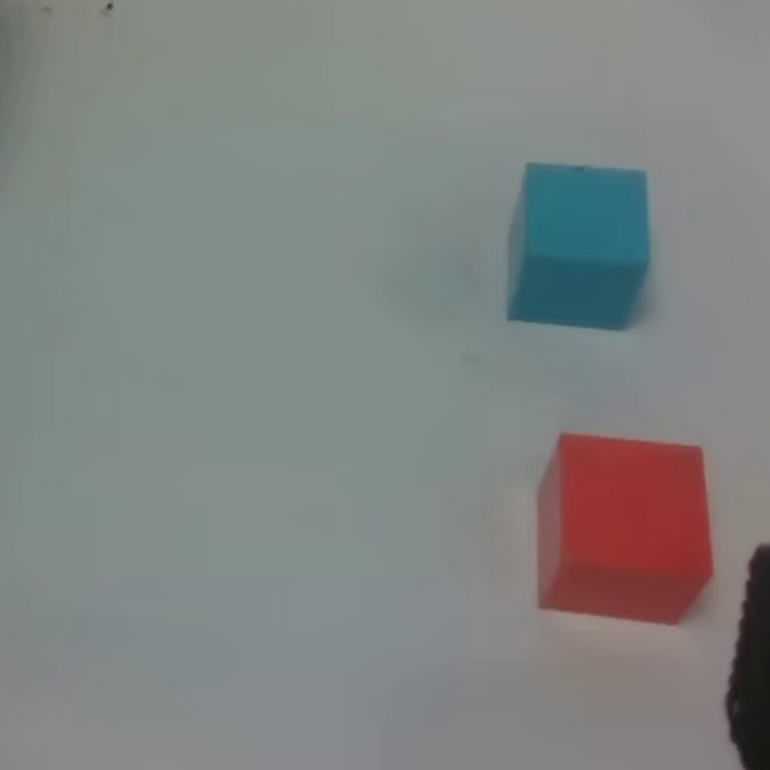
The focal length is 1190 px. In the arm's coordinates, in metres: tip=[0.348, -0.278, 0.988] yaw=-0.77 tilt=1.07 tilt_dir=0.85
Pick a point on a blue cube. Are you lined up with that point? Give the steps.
Blue cube: pixel (581, 247)
Going straight down, the gripper lands: below the picture
Error right in the picture ~ 0.114 m
Error up in the picture ~ 0.213 m
Picture right, in the arm's axes = (cos(yaw), sin(yaw)) = (cos(-0.77), sin(-0.77)) = (0.718, -0.696)
Picture up, in the arm's axes = (-sin(yaw), cos(yaw)) = (0.696, 0.718)
Move = error right * picture right + error up * picture up = 0.114 * (0.718, -0.696) + 0.213 * (0.696, 0.718) = (0.230, 0.074) m
Goal = tip + move = (0.348, -0.278) + (0.230, 0.074) = (0.578, -0.204) m
Length of the move = sqrt(0.230**2 + 0.074**2) = 0.242 m
Lined up (within 0.02 m)? 0.242 >= 0.02, so no
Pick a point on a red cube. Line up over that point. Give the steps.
Red cube: pixel (624, 526)
Going straight down, the gripper lands: below the picture
Error right in the picture ~ 0.106 m
Error up in the picture ~ 0.112 m
Picture right, in the arm's axes = (cos(yaw), sin(yaw)) = (cos(-0.77), sin(-0.77)) = (0.718, -0.696)
Picture up, in the arm's axes = (-sin(yaw), cos(yaw)) = (0.696, 0.718)
Move = error right * picture right + error up * picture up = 0.106 * (0.718, -0.696) + 0.112 * (0.696, 0.718) = (0.154, 0.007) m
Goal = tip + move = (0.348, -0.278) + (0.154, 0.007) = (0.502, -0.271) m
Length of the move = sqrt(0.154**2 + 0.007**2) = 0.154 m
Lined up before moving (within 0.02 m)? 0.154 >= 0.02, so no
